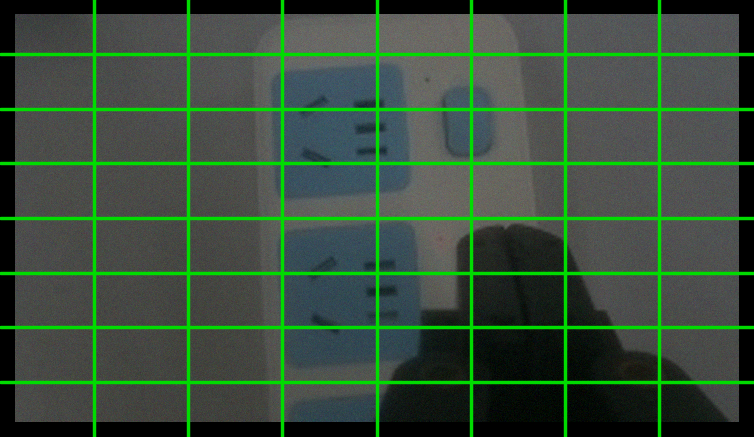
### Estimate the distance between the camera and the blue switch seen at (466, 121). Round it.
About 16 cm

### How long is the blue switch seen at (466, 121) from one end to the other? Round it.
About 2 cm

